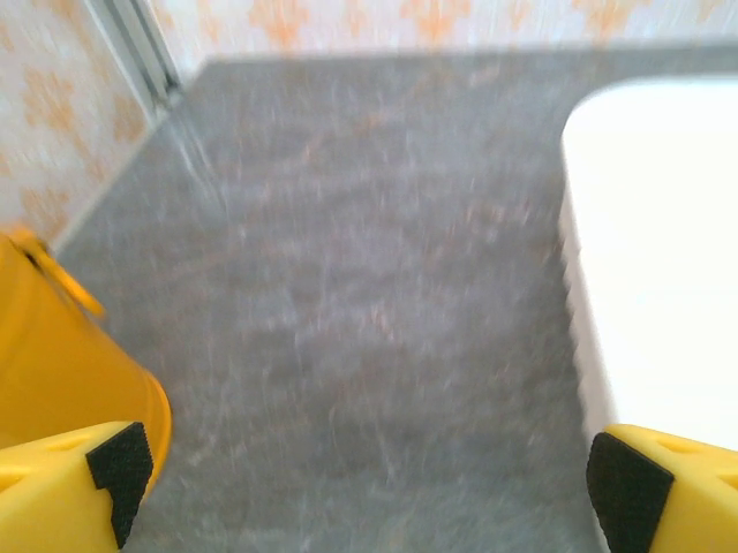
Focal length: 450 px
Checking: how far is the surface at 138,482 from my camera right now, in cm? It's 9.0 centimeters away.
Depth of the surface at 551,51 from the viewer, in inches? 15.4 inches or so.
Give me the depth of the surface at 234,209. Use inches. Roughly 12.0 inches.
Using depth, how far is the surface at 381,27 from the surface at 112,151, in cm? That's roughly 27.8 centimeters.
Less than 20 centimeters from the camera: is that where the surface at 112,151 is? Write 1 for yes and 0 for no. 0
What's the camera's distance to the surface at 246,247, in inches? About 11.1 inches from the camera.
